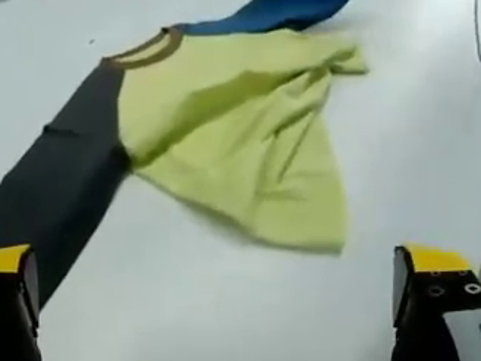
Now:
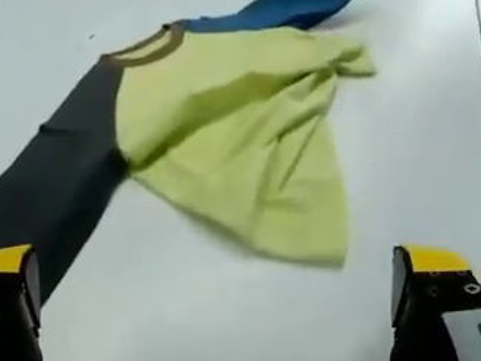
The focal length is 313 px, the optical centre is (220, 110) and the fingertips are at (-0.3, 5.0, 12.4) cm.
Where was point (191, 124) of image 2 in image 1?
[191, 122]
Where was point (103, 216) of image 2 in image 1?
[106, 213]
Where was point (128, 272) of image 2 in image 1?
[132, 263]
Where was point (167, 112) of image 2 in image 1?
[168, 111]
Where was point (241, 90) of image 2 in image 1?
[238, 88]
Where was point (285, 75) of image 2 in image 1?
[280, 74]
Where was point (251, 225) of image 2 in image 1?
[251, 215]
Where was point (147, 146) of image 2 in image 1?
[149, 143]
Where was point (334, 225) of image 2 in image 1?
[331, 214]
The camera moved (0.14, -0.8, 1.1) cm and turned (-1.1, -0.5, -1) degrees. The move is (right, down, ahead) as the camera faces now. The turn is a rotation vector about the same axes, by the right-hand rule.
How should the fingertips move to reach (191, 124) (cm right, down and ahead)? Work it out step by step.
Match in image 1: (191, 122)
Lens distortion: too large to triangulate
Depth ≈ 29.8 cm
Right of the camera = (x - centre x) × depth / focal length = (191 - 220) × 29.8 / 313 = -2.8 cm
Down from the camera = (y - centre y) × depth / focal length = (124 - 110) × 29.8 / 313 = 1.3 cm
Offset = (right, down, depth) - fingertips = (-2.8, 1.3, 29.8) - (-0.3, 5.0, 12.4) = (-2.5, -3.7, 17.4) cm
Between the fingers? no
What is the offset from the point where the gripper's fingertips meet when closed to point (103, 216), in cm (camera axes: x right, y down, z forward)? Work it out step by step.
Match in image 1: (106, 213)
Lens distortion: too large to triangulate
Depth ≈ 22.9 cm
Right of the camera ≈ -9.4 cm
Down from the camera ≈ 8.5 cm
Offset = (right, down, depth) - fingertips = (-9.4, 8.5, 22.9) - (-0.3, 5.0, 12.4) = (-9.1, 3.5, 10.5) cm
Between the fingers? no
